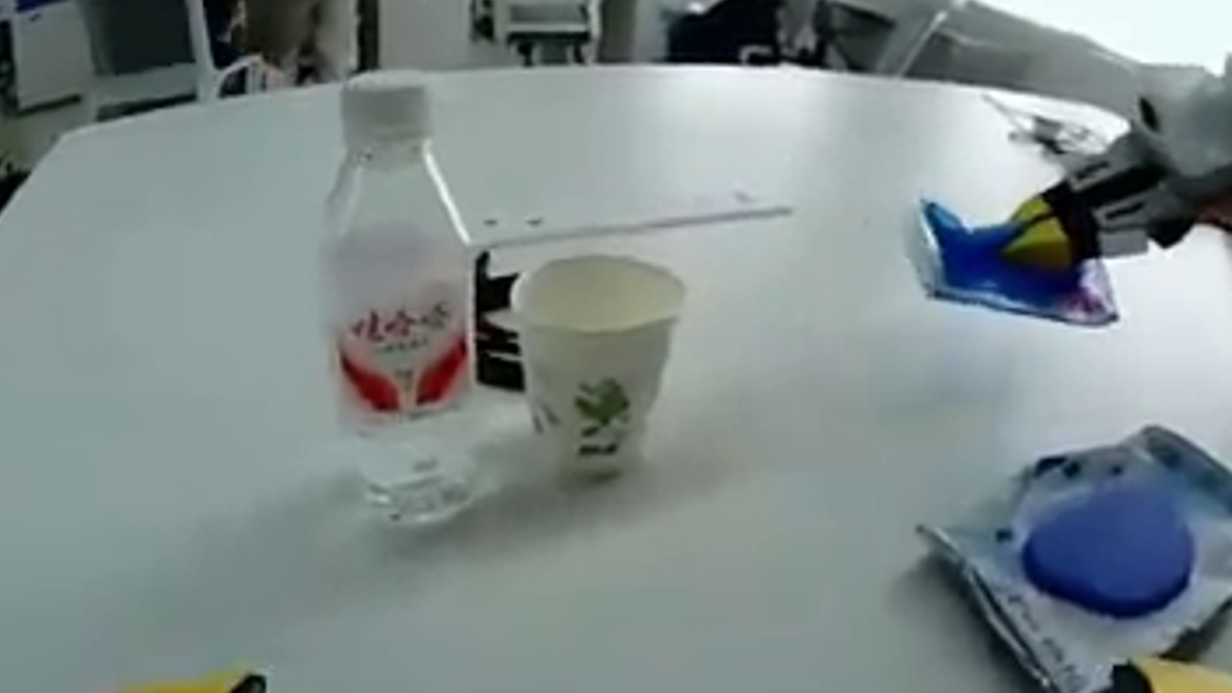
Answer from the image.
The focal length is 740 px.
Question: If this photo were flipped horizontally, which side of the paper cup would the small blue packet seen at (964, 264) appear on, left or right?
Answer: left

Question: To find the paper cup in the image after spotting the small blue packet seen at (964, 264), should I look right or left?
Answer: left

